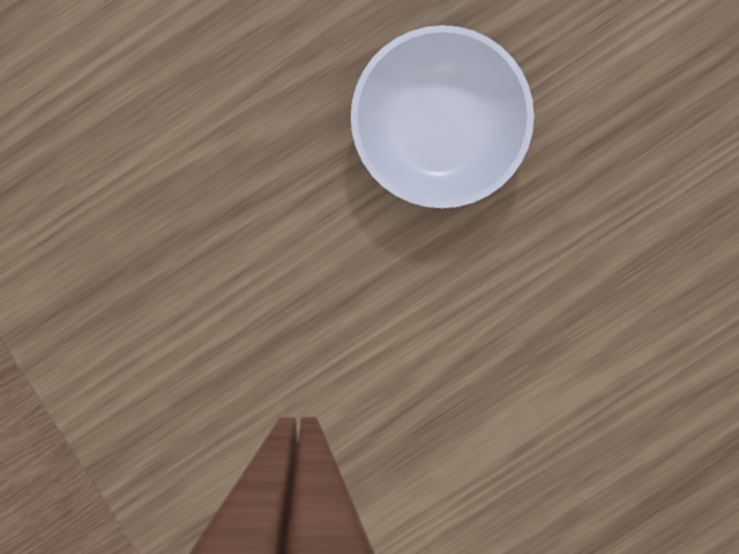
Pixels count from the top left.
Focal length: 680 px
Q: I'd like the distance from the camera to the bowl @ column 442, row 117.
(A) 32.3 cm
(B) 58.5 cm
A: A
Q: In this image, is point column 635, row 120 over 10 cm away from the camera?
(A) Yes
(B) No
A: A
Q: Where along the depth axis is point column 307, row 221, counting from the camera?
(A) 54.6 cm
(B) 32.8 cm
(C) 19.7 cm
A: B
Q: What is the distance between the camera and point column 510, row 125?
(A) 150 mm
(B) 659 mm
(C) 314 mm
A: C
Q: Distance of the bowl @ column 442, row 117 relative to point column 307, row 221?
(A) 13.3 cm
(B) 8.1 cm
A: B
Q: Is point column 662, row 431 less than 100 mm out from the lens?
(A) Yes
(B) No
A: B
